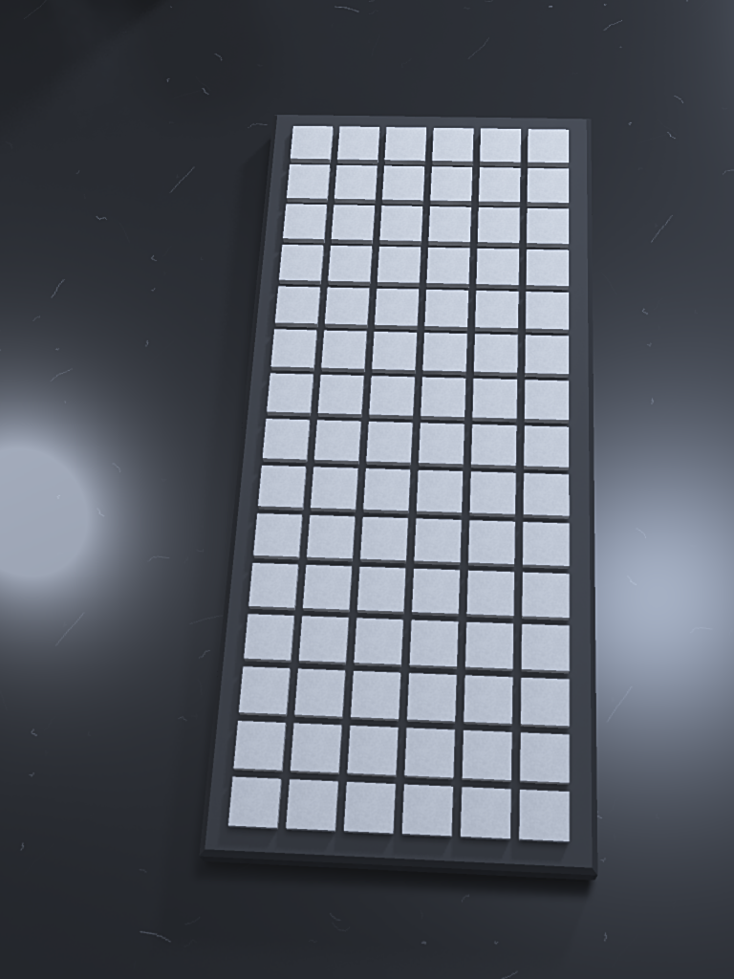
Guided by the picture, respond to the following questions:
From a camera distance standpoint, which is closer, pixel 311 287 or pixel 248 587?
pixel 248 587

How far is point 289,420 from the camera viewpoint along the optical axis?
53.3 cm

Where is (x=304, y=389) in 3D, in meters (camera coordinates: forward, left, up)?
(0.538, 0.023, 0.037)

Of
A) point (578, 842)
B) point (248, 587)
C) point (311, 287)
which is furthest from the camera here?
point (311, 287)

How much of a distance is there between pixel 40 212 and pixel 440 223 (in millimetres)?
167

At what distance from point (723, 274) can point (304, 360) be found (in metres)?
0.170

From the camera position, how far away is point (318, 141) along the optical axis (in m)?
0.583

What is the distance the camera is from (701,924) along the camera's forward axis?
470 mm

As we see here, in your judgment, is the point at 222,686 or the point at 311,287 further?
the point at 311,287

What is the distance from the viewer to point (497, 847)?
0.469 meters

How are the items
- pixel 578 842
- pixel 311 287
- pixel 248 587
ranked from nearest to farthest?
pixel 578 842 < pixel 248 587 < pixel 311 287

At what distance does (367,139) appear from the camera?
0.583 meters

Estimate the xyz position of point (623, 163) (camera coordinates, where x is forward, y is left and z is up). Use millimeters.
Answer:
(592, -105, 133)

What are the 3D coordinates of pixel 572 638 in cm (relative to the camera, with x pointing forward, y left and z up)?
(49.7, -7.1, -5.1)

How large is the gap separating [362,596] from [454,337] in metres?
0.108

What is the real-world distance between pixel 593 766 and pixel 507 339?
16.2cm

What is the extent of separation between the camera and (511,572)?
50.4cm

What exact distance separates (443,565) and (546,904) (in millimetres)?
119

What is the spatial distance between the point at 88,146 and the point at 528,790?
326mm

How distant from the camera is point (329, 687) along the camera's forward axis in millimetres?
491

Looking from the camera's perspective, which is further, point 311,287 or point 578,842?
point 311,287

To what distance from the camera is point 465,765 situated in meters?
0.478

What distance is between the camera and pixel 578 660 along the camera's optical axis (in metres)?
0.494
